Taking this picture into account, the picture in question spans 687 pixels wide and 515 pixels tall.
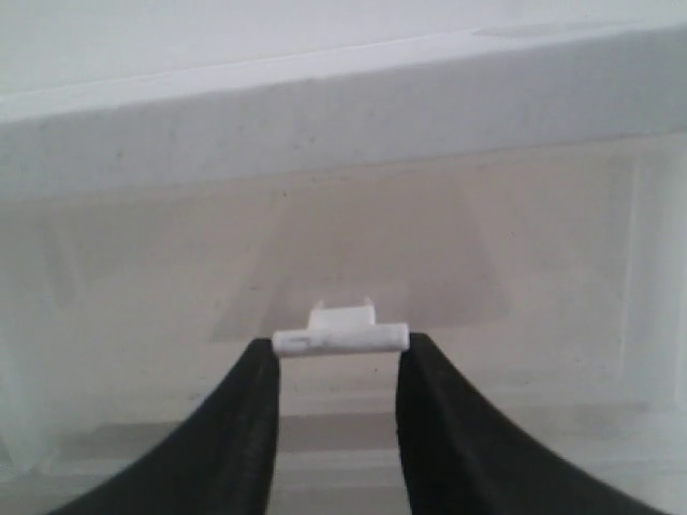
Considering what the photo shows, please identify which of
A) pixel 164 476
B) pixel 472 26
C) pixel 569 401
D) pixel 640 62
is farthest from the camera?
pixel 472 26

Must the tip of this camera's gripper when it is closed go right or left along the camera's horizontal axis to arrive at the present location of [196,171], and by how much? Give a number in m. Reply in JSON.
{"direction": "left", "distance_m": 0.028}

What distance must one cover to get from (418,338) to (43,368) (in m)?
0.101

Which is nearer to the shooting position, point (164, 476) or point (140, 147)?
point (164, 476)

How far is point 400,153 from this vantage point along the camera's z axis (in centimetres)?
10.0

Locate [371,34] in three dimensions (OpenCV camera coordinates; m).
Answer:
(0.018, -0.124, 0.326)

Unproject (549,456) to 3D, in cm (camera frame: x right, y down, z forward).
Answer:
(2.8, 3.0, 7.3)

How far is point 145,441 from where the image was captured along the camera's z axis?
14.6cm

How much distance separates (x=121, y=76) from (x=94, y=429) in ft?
0.890

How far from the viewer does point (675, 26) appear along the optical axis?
0.089 metres

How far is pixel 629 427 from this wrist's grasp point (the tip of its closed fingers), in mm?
77

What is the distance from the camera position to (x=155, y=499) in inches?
2.40

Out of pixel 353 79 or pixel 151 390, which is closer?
pixel 353 79

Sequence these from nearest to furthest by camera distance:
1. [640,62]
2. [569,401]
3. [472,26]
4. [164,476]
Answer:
1. [164,476]
2. [640,62]
3. [569,401]
4. [472,26]

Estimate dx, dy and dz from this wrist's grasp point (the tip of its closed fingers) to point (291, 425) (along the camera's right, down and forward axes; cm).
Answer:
(-1.3, 1.9, 2.4)

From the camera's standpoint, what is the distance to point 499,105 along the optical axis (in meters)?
0.095

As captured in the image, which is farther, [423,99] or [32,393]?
[32,393]

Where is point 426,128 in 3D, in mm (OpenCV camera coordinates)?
(16, -20, 97)

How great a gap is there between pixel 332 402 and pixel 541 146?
86 millimetres

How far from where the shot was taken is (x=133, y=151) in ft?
0.346

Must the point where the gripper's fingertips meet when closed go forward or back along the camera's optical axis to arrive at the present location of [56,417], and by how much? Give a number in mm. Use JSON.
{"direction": "forward", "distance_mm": 26}

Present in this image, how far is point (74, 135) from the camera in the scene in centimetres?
10.6

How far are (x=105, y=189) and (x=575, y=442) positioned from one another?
0.128m

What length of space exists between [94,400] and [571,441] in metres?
0.127

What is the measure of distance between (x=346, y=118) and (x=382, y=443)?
89mm

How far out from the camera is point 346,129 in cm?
9.9

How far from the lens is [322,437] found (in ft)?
0.473
